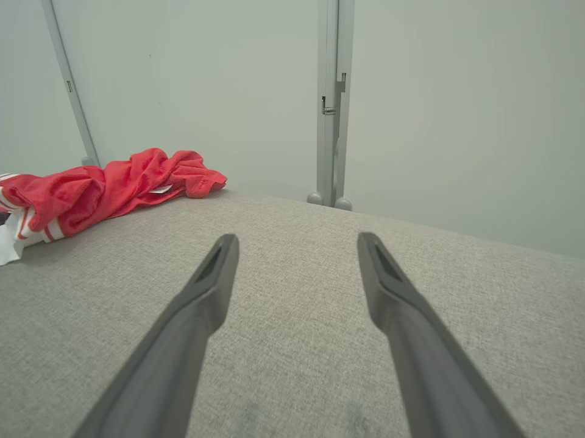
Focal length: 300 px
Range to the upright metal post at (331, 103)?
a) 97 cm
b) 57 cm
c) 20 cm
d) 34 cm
b
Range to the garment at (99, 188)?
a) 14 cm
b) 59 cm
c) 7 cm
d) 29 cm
d
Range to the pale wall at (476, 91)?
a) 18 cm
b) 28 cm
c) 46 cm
c
